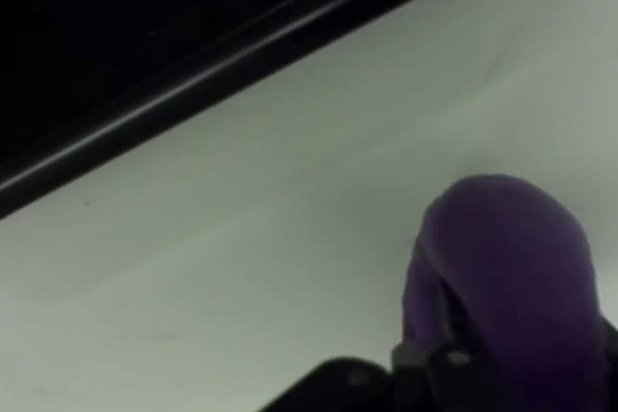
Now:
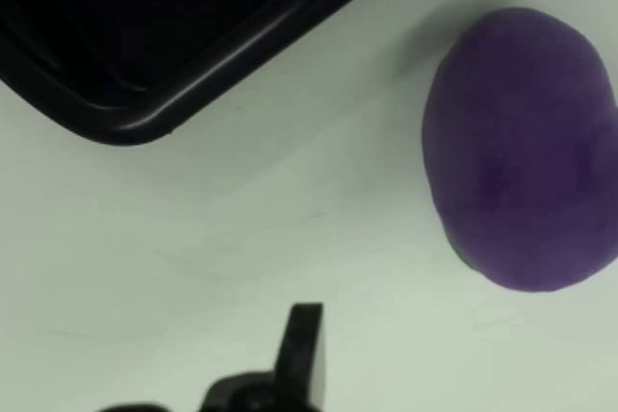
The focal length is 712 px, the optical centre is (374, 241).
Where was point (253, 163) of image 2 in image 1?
[97, 268]
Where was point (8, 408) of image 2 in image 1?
out of view
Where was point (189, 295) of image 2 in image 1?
[8, 408]
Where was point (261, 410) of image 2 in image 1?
on the gripper
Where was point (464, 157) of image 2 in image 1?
moved
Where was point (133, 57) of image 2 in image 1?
out of view
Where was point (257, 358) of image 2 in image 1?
out of view
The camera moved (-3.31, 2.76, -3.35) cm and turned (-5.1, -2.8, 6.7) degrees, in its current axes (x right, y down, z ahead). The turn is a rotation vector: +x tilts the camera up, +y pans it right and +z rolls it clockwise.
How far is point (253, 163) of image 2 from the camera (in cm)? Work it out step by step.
Match in image 1: (97, 268)
Lens distortion: small
With the camera's turn undone = (97, 268) rotated by (5.1, 2.8, -6.7) degrees = (138, 234)
Disparity in x = 138 - 253 = -115 px
Pixels from centre = 138 - 374 = -236 px
Depth = (focal length × move right - pixels from centre × move ahead) / disparity = (712 × (-3.31) - (-236) × (-3.35)) / (-115) = (-2356.72 - 790.6) / (-115) = -3147.32 / (-115) = 27.4 cm
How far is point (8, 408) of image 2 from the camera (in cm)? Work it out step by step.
Match in image 1: out of view, so can't triangulate
Estimated depth ≈ 32.4 cm
